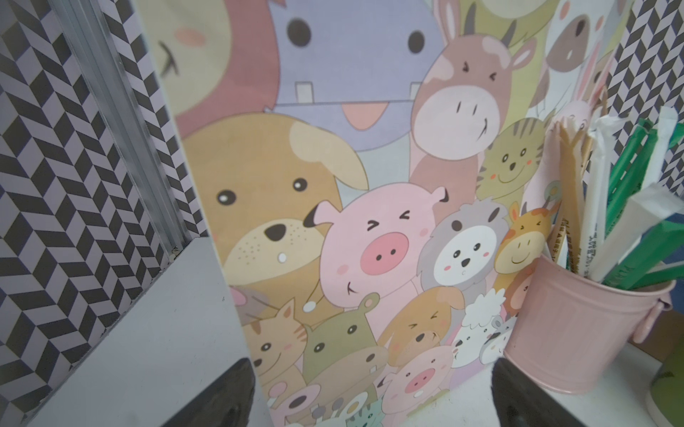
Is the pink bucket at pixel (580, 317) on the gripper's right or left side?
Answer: Right
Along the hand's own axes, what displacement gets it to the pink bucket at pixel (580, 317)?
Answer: 6.5 inches to the right / 1.9 inches down / 2.8 inches forward
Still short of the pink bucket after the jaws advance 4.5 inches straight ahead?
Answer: Nope
